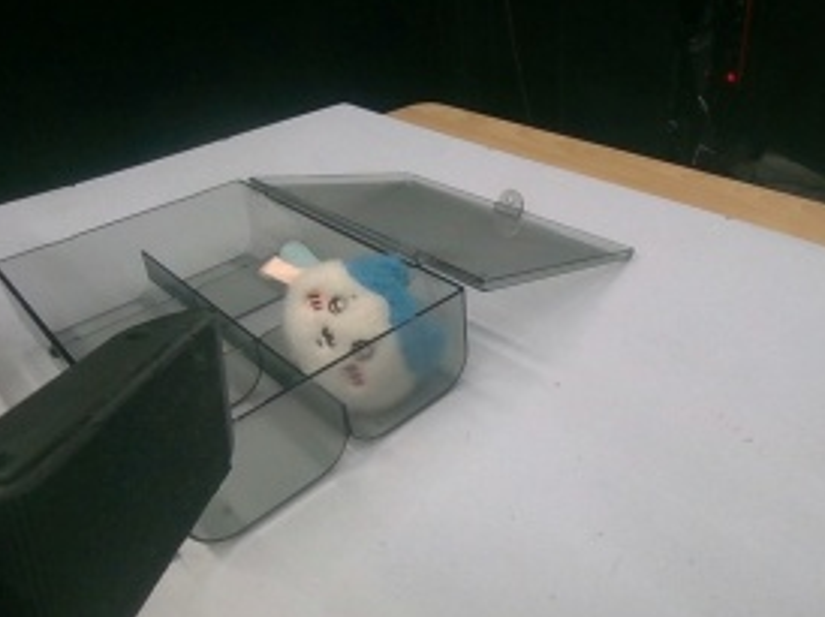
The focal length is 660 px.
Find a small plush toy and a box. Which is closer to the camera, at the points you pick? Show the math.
Small plush toy: pixel (350, 299), depth ≈ 25.2 cm
Box: pixel (495, 245), depth ≈ 36.8 cm
Compare the depths: 25.2 < 36.8
Closer: small plush toy
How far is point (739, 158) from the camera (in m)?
2.05
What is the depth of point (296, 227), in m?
0.34
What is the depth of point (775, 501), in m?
0.22
